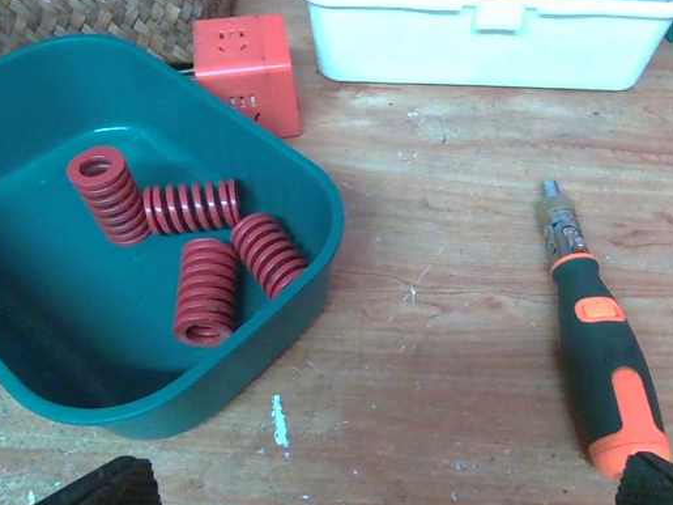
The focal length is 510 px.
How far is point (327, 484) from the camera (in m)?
0.239
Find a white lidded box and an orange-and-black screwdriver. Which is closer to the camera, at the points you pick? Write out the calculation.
White lidded box: pixel (492, 38), depth ≈ 35.5 cm
Orange-and-black screwdriver: pixel (603, 359), depth ≈ 24.0 cm
Comparison: 24.0 < 35.5
Closer to the camera: orange-and-black screwdriver
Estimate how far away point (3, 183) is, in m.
0.319
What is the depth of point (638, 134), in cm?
37.4
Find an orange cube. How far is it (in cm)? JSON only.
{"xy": [246, 68], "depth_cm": 30.8}
